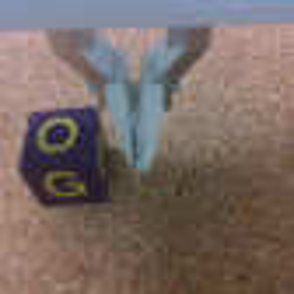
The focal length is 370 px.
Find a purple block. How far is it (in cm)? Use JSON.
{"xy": [64, 159], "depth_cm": 15.7}
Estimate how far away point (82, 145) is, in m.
0.160
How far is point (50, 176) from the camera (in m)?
0.161
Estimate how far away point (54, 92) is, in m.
0.239
